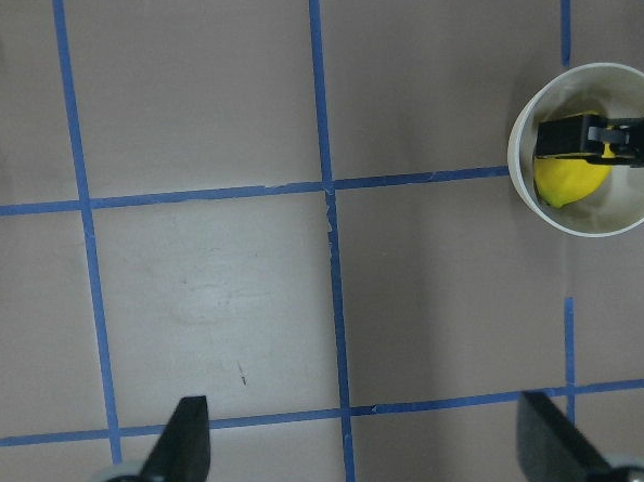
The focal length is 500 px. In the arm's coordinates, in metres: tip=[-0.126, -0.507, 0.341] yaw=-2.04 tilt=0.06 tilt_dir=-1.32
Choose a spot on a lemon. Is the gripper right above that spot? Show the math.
Lemon: pixel (564, 181)
Where the gripper would land: (320, 256)
Offset right in the picture: about 0.219 m
Offset up in the picture: about 0.068 m
Picture right, in the arm's axes = (cos(yaw), sin(yaw)) = (cos(-2.04), sin(-2.04)) = (-0.452, -0.892)
Picture up, in the arm's axes = (-sin(yaw), cos(yaw)) = (0.892, -0.452)
Move = offset right * picture right + offset up * picture up = 0.219 * (-0.452, -0.892) + 0.068 * (0.892, -0.452) = (-0.038, -0.226) m
Goal = tip + move = (-0.126, -0.507) + (-0.038, -0.226) = (-0.164, -0.733) m
Distance to move = sqrt((-0.038)^2 + (-0.226)^2) = 0.229 m
Lined up (within 0.02 m)? 0.229 >= 0.02, so no
